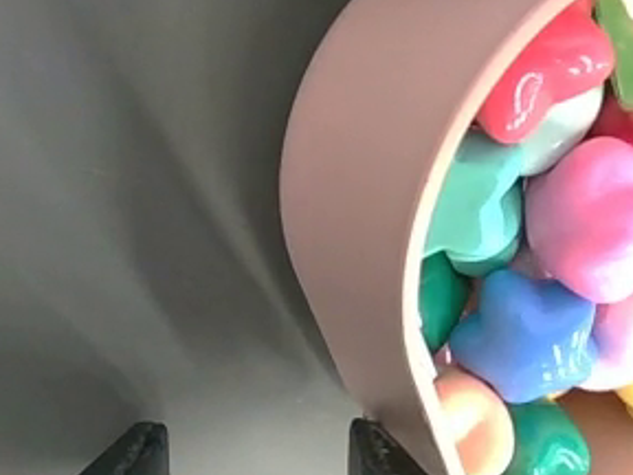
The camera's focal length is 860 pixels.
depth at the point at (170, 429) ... 147 millimeters
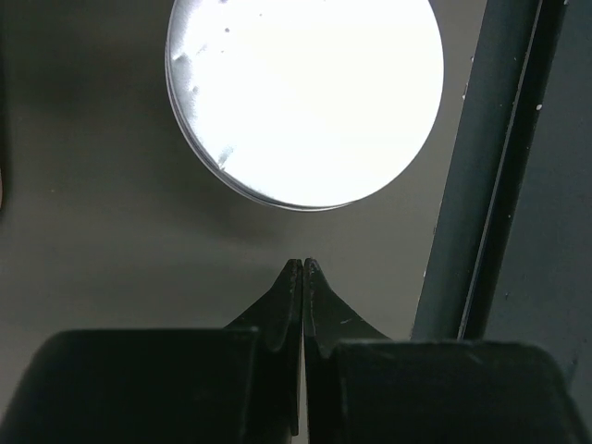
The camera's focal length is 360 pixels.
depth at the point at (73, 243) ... 167 millimeters
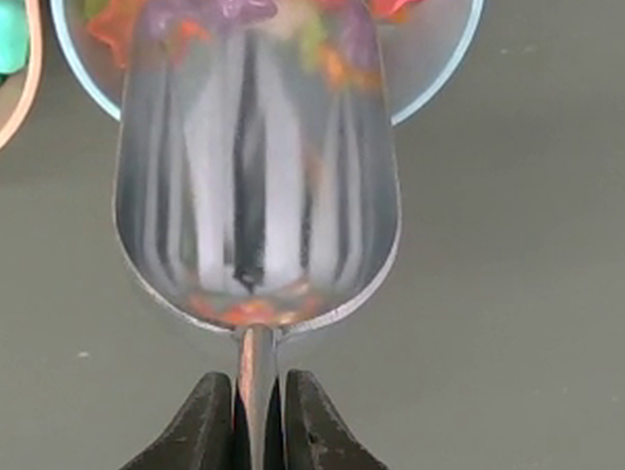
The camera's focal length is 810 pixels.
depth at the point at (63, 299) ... 272 millimeters
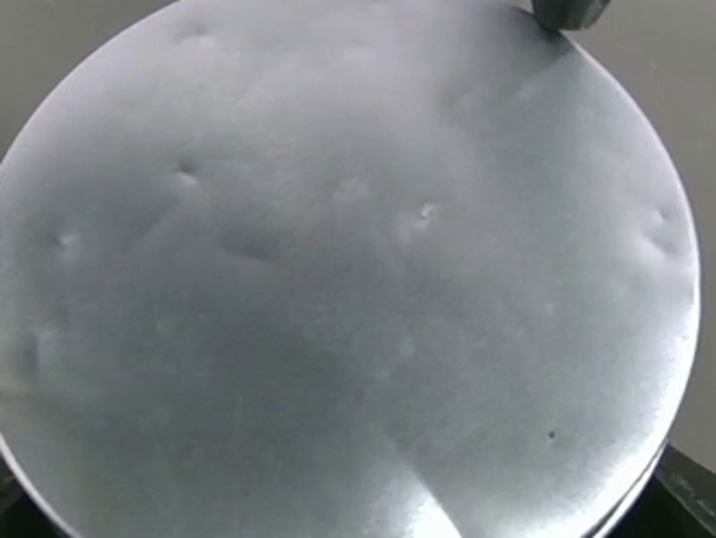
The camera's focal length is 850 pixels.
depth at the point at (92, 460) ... 82 millimeters
